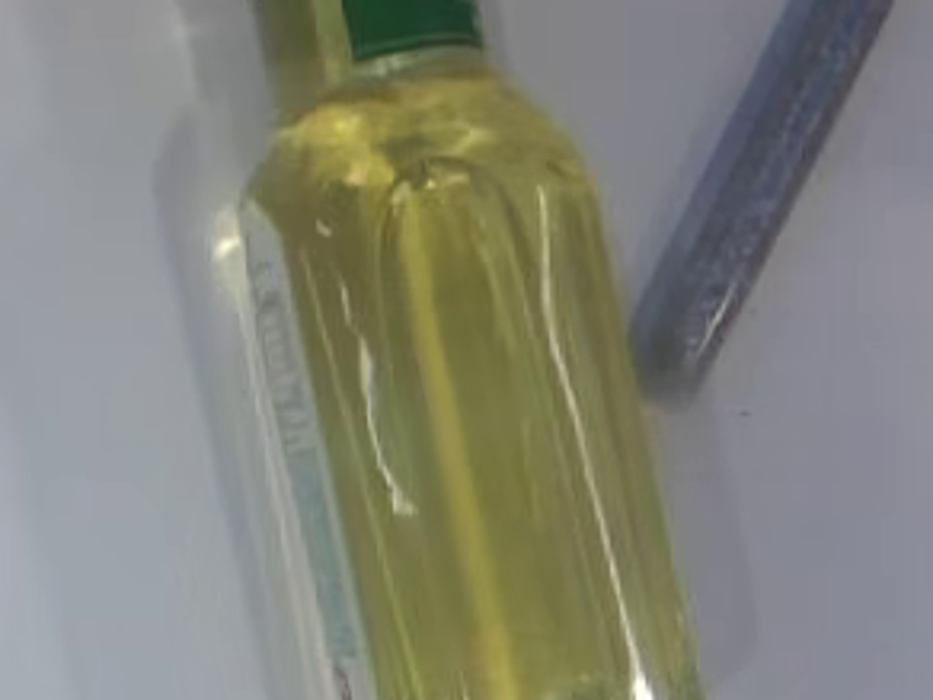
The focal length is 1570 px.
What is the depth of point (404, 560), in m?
0.270
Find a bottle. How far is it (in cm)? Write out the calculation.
Pixel: (439, 343)
Opposite edges: (262, 371), (615, 295)
Span in pixels = √((615 − 262)² + (371 − 295)²) = 361 px
True span ≈ 6.4 cm
Depth = focal length × true span ÷ span in pixels = 1570 × 6.4 ÷ 361 = 27.8 cm
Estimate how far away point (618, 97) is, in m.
0.330
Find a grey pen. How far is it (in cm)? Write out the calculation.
Pixel: (800, 91)
Opposite edges: (753, 90), (830, 129)
Span in pixels = √((830 − 753)² + (129 − 90)²) = 86 px
True span ≈ 1.8 cm
Depth = focal length × true span ÷ span in pixels = 1570 × 1.8 ÷ 86 = 32.9 cm
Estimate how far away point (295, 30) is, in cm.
28.2
